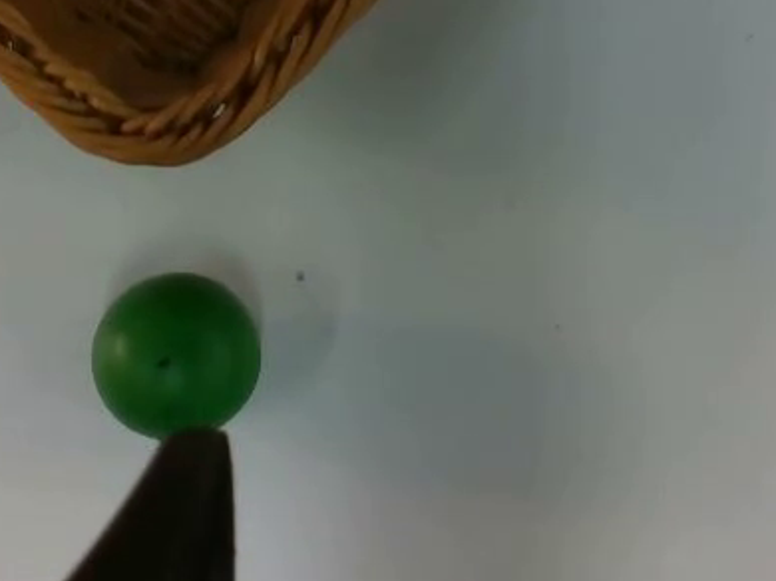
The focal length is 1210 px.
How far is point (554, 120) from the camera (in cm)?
34.5
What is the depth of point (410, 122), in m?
0.35
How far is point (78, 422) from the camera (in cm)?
33.7
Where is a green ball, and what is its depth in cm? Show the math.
Position in the image: (176, 343)
Edge pixels: (94, 371), (258, 337)
Span in pixels = sqrt((258 - 94)^2 + (371 - 337)^2) = 167 px
Actual span ≈ 4.2 cm
Distance from the camera = focal length * actual span / span in pixels = 1210 * 4.2 / 167 = 30.4 cm
